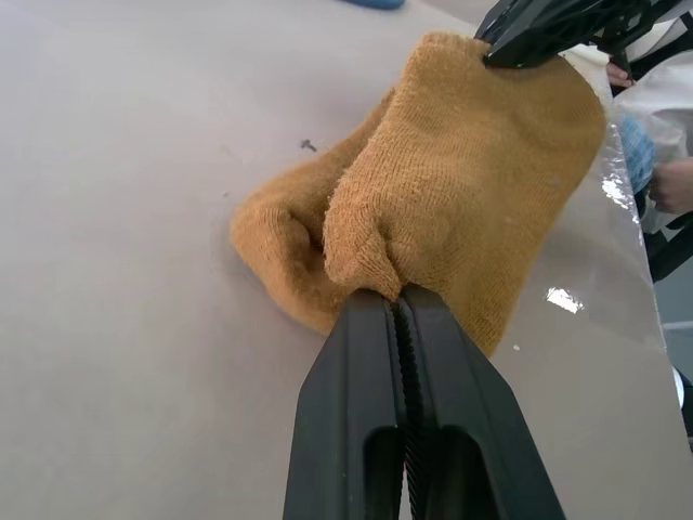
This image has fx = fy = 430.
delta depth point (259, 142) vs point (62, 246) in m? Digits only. 0.059
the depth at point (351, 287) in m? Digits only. 0.095
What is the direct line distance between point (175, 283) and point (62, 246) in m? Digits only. 0.036
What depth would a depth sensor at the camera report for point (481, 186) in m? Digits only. 0.126
